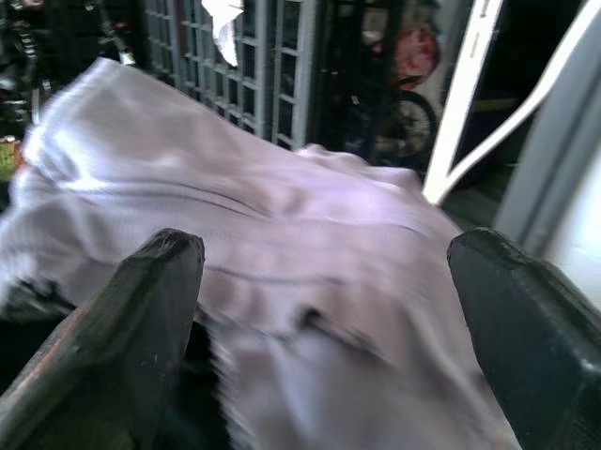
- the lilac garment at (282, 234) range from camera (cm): 15.2
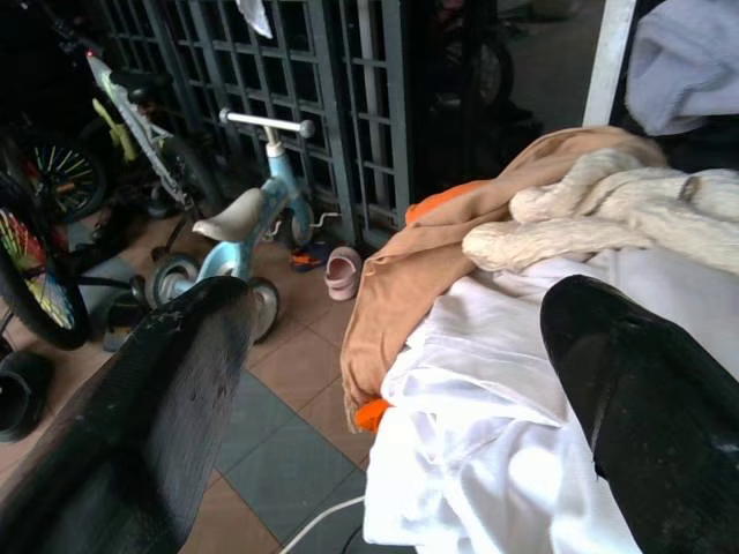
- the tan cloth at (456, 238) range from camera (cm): 32.2
